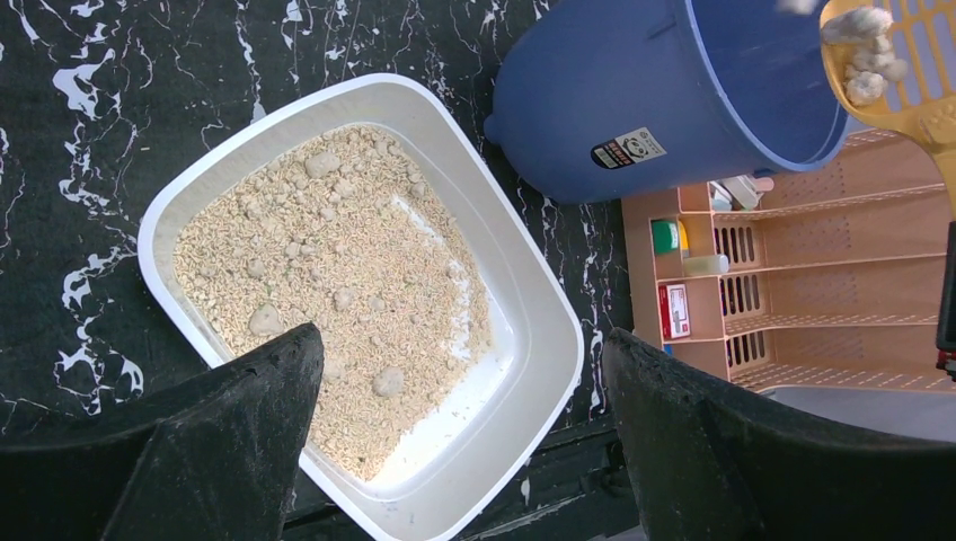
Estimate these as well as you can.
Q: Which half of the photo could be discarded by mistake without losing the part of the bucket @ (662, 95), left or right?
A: left
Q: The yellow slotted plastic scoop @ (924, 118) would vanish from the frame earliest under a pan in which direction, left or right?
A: left
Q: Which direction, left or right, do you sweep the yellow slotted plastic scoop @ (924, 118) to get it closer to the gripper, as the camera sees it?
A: left
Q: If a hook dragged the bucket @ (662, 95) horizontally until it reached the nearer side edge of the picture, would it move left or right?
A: right
